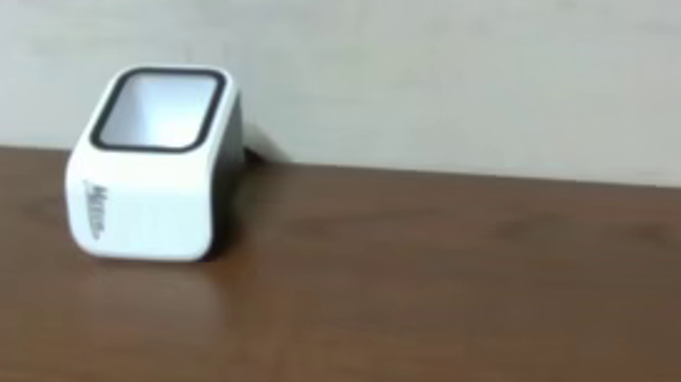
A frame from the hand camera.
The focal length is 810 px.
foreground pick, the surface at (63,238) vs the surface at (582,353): the surface at (582,353)
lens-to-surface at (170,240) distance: 49.9 cm
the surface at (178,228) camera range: 49.5 cm
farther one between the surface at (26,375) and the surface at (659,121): the surface at (659,121)
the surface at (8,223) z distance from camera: 56.4 cm
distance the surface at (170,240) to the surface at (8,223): 13.7 cm
